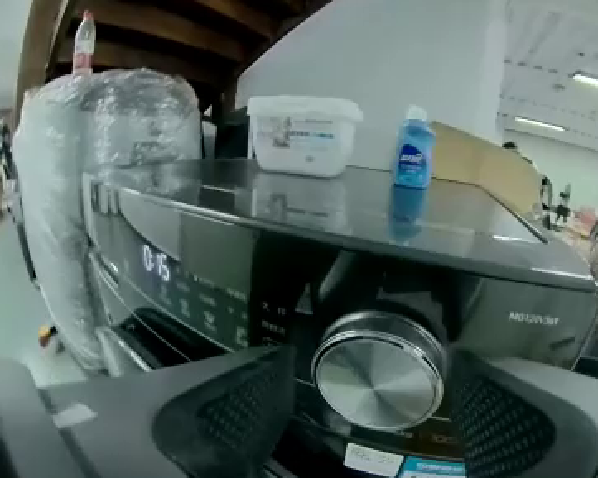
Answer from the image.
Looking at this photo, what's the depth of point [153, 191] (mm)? 204 mm.
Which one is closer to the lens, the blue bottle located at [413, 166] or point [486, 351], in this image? Point [486, 351].
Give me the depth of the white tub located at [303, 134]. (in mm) 329 mm.
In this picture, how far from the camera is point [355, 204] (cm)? 16.4 cm.
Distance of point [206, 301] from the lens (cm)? 17.0 cm.
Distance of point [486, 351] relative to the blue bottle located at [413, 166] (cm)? 27.6 cm.
